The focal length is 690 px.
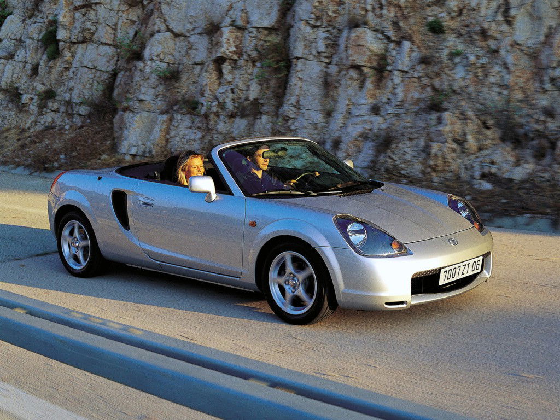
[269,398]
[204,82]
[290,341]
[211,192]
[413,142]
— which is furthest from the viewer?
[204,82]

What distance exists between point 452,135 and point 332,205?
6111mm

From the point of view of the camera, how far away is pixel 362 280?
442cm

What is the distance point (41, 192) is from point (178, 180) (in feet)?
22.4

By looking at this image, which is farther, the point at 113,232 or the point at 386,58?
the point at 386,58

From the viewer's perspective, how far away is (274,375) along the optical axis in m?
1.98

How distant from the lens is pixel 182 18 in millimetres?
15938

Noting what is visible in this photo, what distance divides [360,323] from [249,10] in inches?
433

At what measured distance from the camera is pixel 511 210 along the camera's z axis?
344 inches

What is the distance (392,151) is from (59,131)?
31.1 ft

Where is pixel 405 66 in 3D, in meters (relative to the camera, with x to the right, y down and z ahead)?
(2.14, -2.44, 11.73)

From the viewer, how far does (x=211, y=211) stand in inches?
204

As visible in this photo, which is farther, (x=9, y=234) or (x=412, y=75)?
(x=412, y=75)

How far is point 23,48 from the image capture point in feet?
64.7

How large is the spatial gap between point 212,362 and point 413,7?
11138 mm

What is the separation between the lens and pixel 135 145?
1514 centimetres

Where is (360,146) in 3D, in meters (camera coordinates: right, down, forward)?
(1.34, -1.06, 11.55)

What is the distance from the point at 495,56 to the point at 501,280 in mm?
6325

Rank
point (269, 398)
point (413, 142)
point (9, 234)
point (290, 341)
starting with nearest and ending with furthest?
point (269, 398), point (290, 341), point (9, 234), point (413, 142)

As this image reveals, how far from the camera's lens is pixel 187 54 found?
15602 millimetres

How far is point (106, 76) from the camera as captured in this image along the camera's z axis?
56.9 ft

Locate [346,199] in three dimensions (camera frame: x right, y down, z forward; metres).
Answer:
(0.50, -0.08, 5.12)

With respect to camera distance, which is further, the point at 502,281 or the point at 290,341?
the point at 502,281
